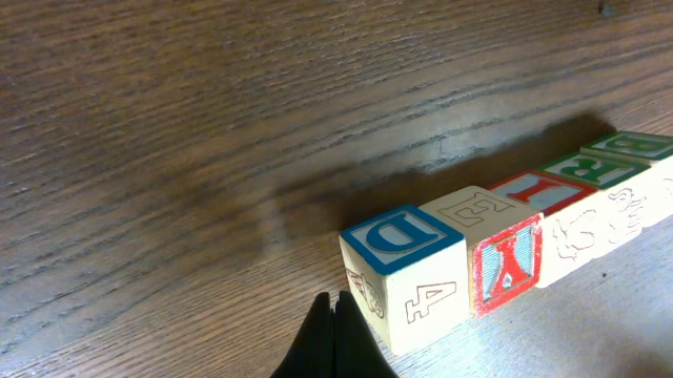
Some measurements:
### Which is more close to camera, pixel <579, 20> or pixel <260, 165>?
pixel <260, 165>

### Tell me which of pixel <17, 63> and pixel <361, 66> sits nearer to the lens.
pixel <17, 63>

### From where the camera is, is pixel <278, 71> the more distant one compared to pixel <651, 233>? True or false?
false

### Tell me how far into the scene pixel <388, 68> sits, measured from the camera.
~0.106 m

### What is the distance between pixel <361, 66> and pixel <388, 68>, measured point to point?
~0.010 m

